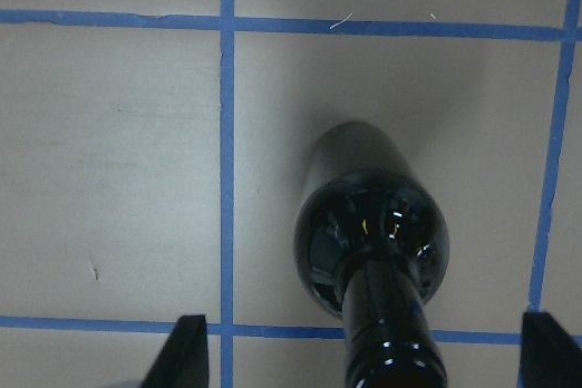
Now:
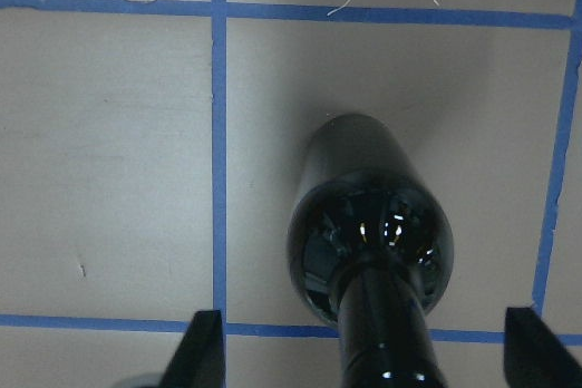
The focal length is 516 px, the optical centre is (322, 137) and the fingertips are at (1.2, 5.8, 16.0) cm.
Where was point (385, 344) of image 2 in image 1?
[385, 320]
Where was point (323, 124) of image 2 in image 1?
[327, 131]
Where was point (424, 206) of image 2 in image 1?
[422, 205]
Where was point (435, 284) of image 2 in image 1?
[432, 277]
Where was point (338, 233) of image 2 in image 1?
[341, 228]
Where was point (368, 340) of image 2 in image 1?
[370, 318]
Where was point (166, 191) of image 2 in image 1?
[176, 196]
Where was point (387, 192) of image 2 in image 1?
[387, 191]
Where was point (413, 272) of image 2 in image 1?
[411, 263]
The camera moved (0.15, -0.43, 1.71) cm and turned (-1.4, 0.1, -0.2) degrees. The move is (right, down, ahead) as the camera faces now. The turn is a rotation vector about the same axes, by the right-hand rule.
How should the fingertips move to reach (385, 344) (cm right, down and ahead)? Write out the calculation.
Same point in image 1: (385, 320)
Lens distortion: small
With the camera's turn undone = (385, 320) rotated by (1.4, -0.1, 0.2) degrees = (383, 306)
Parallax in y = 306 - 344 = -38 px
Pixels from centre = 306 - 137 = 169 px
Depth = (focal length * move down - pixels from centre * move ahead) / parallax = (516 * (-0.43) - 169 * 1.71) / (-38) = (-221.88 - 288.99) / (-38) = -510.87 / (-38) = 13.4 cm
Right of the camera = (x - centre x) * depth / focal length = (385 - 322) * 13.4 / 516 = 1.6 cm
Down from the camera = (y - centre y) * depth / focal length = (344 - 137) * 13.4 / 516 = 5.4 cm
Offset = (right, down, depth) - fingertips = (1.6, 5.4, 13.4) - (1.2, 5.8, 16.0) = (0.4, -0.4, -2.6) cm
Would closing now pinch that exact spot? maybe
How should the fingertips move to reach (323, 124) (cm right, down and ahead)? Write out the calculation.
Same point in image 1: (327, 131)
Lens distortion: small
With the camera's turn undone = (327, 131) rotated by (1.4, -0.1, 0.2) degrees = (326, 118)
Parallax in y = 118 - 124 = -6 px, too small to triangulate
Depth ≈ 35.9 cm
Right of the camera = (x - centre x) * depth / focal length = (323 - 322) * 35.9 / 516 = 0.1 cm
Down from the camera = (y - centre y) * depth / focal length = (124 - 137) * 35.9 / 516 = -0.9 cm
Offset = (right, down, depth) - fingertips = (0.1, -0.9, 35.9) - (1.2, 5.8, 16.0) = (-1.1, -6.7, 19.9) cm
Would closing now pinch that exact spot? no
